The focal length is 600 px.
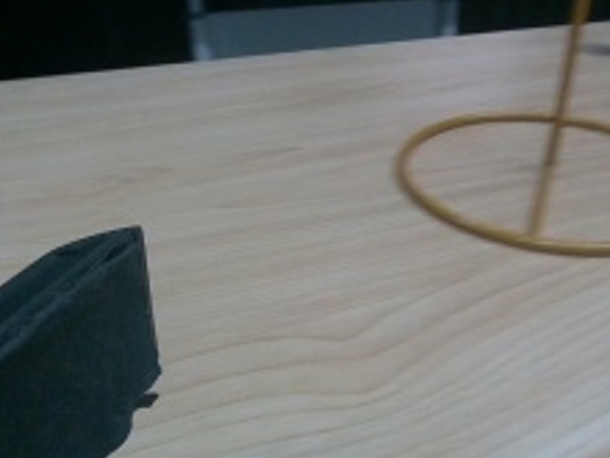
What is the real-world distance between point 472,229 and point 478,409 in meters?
0.103

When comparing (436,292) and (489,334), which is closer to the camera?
(489,334)

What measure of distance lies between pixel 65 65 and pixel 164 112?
145.0 centimetres

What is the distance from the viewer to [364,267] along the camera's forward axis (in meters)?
0.242

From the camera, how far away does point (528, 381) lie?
0.182m

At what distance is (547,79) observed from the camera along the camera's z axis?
1.459ft

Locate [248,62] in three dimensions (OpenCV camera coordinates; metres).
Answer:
(-0.044, -0.135, 0.502)

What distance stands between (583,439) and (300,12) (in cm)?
174.2

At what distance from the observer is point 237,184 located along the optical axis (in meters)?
0.312

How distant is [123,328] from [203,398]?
4.33 inches

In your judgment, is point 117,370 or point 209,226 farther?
point 209,226

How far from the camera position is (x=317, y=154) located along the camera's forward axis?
339mm

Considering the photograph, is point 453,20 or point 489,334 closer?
point 489,334

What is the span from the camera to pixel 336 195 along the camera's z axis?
297 mm

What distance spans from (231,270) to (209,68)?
0.939 feet

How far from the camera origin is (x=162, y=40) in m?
1.660

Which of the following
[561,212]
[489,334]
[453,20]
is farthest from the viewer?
[453,20]

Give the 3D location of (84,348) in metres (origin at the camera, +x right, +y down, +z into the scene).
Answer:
(-0.026, 0.014, 0.076)

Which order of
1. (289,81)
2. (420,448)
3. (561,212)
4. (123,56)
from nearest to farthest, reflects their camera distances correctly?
(420,448) → (561,212) → (289,81) → (123,56)

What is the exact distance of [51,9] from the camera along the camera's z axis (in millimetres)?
1624

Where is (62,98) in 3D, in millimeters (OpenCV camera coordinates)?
(-163, -89, 437)

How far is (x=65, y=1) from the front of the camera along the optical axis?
1.580 meters
